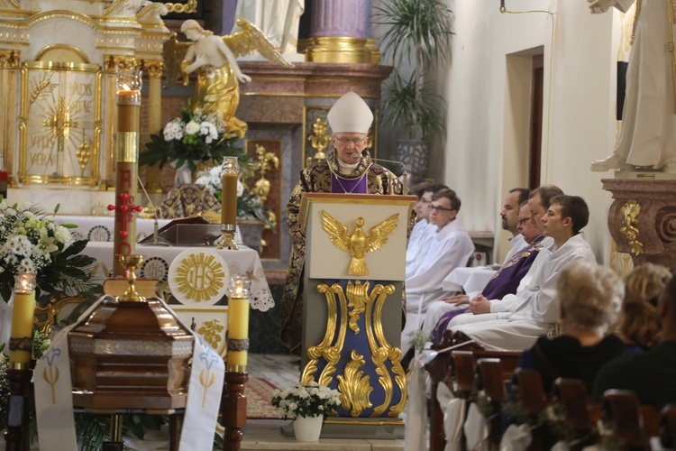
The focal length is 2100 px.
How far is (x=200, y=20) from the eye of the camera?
21.0m

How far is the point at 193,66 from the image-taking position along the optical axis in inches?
694

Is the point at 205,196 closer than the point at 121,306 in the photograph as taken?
No

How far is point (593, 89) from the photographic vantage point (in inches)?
538

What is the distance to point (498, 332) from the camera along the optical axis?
11446 millimetres

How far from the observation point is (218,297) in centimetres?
932

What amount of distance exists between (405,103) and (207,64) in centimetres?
250

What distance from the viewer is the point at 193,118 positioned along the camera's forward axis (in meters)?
17.2

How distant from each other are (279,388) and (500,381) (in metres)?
7.99

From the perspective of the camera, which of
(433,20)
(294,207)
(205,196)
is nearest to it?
(294,207)

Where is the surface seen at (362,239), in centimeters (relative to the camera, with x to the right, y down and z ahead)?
(12, 7, 1017)

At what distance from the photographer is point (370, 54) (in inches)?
787

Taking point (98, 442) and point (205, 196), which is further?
point (205, 196)

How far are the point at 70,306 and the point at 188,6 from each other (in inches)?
302

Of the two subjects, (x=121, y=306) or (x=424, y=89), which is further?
(x=424, y=89)

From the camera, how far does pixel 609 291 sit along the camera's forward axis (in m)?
5.89

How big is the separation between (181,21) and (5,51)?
15.0 ft

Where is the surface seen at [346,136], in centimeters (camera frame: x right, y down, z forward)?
(5, -48, 1134)

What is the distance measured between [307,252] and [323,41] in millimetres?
9621

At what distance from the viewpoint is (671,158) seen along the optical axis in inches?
438

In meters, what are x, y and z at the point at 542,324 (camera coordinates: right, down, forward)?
(1.11, 0.54, 11.43)

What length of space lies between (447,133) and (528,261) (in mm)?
7032

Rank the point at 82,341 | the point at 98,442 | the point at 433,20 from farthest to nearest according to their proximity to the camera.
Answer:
the point at 433,20 → the point at 98,442 → the point at 82,341
